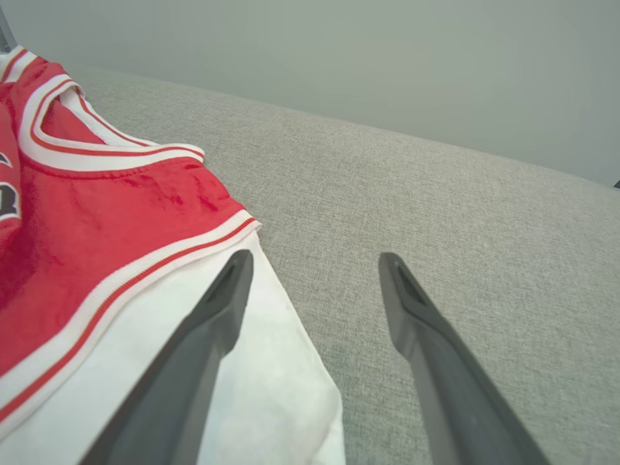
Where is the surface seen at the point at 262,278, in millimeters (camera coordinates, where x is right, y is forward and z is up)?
(-23, 153, -22)

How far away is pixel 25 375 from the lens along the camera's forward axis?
0.359 feet

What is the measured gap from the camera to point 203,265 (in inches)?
6.05

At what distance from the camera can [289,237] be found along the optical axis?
0.18m

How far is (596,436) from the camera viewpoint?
132mm

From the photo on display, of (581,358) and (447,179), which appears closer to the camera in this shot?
(581,358)

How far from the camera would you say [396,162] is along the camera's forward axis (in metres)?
0.27

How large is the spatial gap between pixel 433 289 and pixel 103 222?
0.585ft

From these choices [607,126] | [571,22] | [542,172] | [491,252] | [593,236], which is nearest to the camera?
[491,252]

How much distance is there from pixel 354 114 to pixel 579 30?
11.76 inches

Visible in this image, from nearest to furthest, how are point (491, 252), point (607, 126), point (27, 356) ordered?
point (27, 356), point (491, 252), point (607, 126)

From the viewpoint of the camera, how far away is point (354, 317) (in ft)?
0.50

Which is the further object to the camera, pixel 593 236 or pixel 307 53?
pixel 307 53

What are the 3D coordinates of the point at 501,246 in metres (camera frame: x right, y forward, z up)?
(0.126, 0.209, -0.009)

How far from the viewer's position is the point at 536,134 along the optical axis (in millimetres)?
466

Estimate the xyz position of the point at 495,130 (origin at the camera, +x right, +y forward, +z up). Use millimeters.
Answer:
(279, 478, 155)

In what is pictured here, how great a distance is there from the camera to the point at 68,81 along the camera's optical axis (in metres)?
0.25

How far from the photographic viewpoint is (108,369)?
11.9 cm

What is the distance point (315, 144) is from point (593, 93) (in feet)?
1.35

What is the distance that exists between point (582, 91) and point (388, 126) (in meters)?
0.26

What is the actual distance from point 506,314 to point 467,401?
13.2 centimetres

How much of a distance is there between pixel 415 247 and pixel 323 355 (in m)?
0.09

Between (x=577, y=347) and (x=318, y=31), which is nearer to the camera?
(x=577, y=347)
